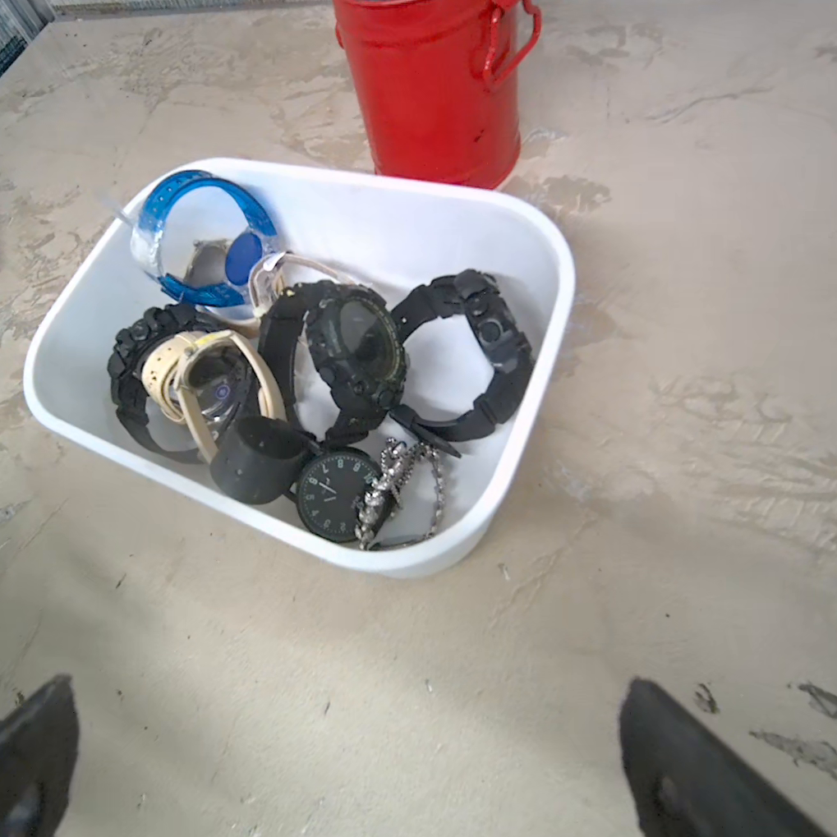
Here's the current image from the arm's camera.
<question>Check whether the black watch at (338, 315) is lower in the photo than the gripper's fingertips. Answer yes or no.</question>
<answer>No.</answer>
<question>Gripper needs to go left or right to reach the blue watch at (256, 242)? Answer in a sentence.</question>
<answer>Relative to the end effector, the blue watch at (256, 242) falls on the left.</answer>
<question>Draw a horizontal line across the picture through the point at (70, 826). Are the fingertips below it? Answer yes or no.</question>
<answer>No.</answer>
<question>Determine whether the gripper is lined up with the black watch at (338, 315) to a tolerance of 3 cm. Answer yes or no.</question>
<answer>yes</answer>
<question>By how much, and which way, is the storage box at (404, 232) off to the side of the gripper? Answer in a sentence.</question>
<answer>I need to move sideways to line up with the storage box at (404, 232), and the move is 2.6 cm to the right.</answer>
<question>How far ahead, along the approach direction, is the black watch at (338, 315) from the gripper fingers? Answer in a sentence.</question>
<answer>Projected onto the approach axis, the distance from the fingertips to the black watch at (338, 315) comes to 16.3 cm.</answer>
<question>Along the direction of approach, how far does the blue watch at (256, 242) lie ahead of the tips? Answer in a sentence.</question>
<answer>Depth-wise, along the approach, the blue watch at (256, 242) lies in front of the fingers by 27.0 cm.</answer>
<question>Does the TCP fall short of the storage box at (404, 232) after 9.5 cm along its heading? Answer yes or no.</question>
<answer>yes</answer>
